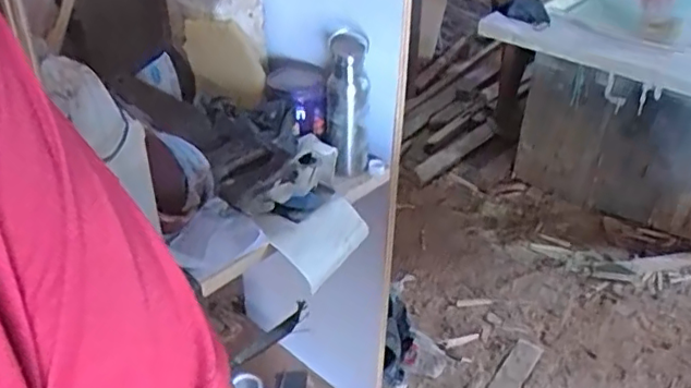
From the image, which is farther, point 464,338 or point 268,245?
point 464,338

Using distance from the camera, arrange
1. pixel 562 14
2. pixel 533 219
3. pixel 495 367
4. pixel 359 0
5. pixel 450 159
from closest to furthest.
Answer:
1. pixel 359 0
2. pixel 495 367
3. pixel 562 14
4. pixel 533 219
5. pixel 450 159

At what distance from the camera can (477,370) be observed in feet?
6.136

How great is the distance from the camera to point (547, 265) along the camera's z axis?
2.295 metres

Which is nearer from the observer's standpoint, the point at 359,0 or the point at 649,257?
the point at 359,0

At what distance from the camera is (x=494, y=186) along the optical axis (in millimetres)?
2831

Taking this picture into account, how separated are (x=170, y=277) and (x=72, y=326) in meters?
0.061

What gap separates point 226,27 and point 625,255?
1.784m

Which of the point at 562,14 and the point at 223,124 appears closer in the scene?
the point at 223,124

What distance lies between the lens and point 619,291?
2177 millimetres

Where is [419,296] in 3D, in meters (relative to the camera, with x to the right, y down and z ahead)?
(0.236, 0.331, 2.103)

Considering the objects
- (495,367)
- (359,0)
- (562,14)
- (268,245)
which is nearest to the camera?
(268,245)

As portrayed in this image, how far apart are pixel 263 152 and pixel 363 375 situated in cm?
78.2

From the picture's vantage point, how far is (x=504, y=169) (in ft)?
9.316

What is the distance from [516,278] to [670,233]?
2.028ft

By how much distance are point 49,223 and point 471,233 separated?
2240 millimetres

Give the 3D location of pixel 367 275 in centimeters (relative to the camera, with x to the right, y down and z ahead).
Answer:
(4.9, 17.7, 143.0)

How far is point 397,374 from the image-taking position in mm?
1812

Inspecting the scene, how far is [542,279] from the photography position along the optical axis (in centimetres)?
219.1

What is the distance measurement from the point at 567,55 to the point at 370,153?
0.849 meters

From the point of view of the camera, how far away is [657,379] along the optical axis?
6.108ft

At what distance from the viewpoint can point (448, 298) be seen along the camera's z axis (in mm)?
2114

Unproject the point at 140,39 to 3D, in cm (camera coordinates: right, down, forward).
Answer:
(-65.2, -48.9, 207.7)
